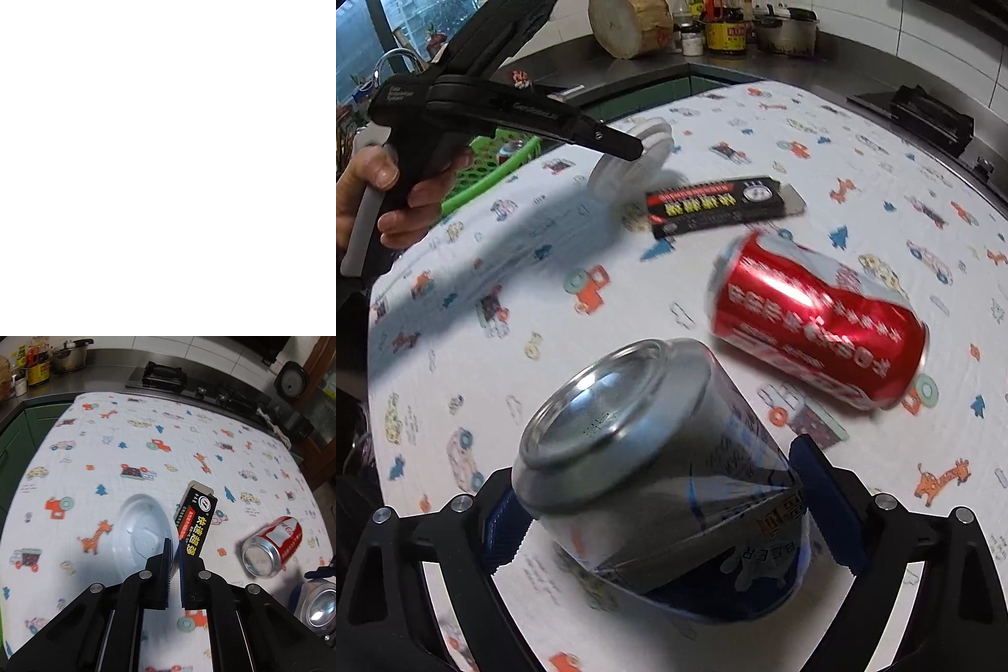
Q: Who's closer to the camera, pixel column 288, row 548 or the cloth located at column 112, row 439?
A: Pixel column 288, row 548.
Q: Who's closer to the camera, pixel column 106, row 402 or pixel column 220, row 558?
A: Pixel column 220, row 558.
Q: Who's closer to the camera, pixel column 170, row 486 or pixel column 52, row 586?
A: Pixel column 52, row 586.
Q: Who's closer to the camera, pixel column 238, row 527 or pixel column 59, row 504?
A: Pixel column 59, row 504.
Q: Determine the distance from pixel column 59, row 504 to pixel column 106, row 402. Answer in meters.
A: About 0.310 metres.
Q: How far from pixel column 170, row 486 is the cloth located at column 112, row 439? Answer in meters.
A: About 0.143 metres.
